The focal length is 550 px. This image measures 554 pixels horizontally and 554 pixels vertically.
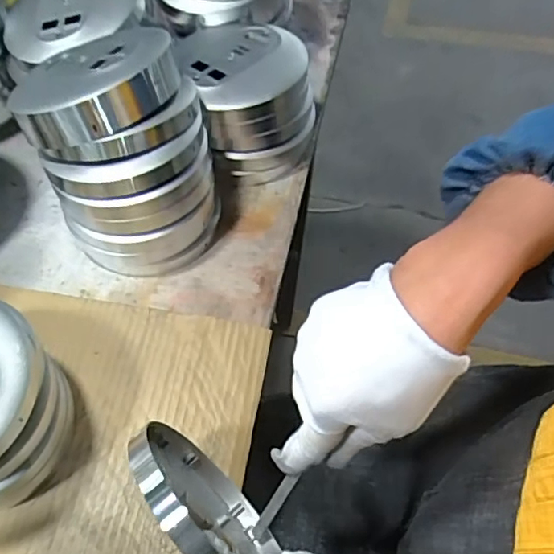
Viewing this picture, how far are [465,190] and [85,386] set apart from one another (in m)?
0.30

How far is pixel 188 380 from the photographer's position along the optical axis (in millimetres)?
428

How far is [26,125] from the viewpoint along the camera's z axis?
42.7 cm

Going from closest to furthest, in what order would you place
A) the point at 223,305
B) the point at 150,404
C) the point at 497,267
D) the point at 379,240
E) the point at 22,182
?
the point at 497,267 → the point at 150,404 → the point at 223,305 → the point at 22,182 → the point at 379,240

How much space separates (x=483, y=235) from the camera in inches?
11.54

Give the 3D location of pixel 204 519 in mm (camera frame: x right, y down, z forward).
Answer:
(-44, 148, 308)

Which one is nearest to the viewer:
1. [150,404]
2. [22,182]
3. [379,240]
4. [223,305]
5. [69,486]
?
[69,486]

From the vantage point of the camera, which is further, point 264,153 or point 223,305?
point 264,153

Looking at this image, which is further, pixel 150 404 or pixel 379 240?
pixel 379 240

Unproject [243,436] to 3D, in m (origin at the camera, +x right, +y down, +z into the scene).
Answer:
(-0.027, 0.126, 0.411)

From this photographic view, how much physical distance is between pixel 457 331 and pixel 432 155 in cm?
151.8

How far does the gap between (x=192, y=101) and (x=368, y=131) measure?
48.88 inches

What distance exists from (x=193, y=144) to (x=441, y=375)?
282 mm

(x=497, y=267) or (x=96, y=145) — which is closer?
(x=497, y=267)

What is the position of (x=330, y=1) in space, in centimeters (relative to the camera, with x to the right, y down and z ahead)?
(5.7, -32.2, 75.2)

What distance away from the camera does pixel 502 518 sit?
13.59 inches

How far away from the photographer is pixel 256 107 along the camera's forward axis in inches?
20.12

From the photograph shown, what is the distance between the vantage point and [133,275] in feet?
1.61

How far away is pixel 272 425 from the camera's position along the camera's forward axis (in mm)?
539

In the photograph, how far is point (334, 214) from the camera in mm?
1473

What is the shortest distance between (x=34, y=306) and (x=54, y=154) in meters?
0.13

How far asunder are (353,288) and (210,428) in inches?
6.62

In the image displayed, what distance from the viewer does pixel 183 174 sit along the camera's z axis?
46.1 centimetres
